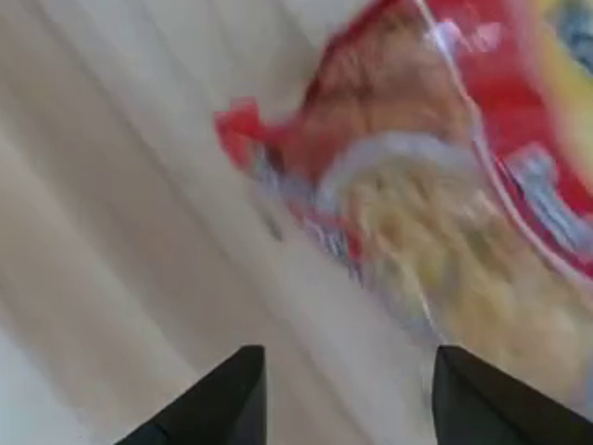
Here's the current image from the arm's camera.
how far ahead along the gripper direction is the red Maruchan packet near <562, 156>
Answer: Approximately 3.5 cm.
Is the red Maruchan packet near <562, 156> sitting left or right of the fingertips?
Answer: It's right for the red Maruchan packet near <562, 156>.
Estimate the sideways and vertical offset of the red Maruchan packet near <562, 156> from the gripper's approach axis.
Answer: It's 4.7 cm right and 3.3 cm up.
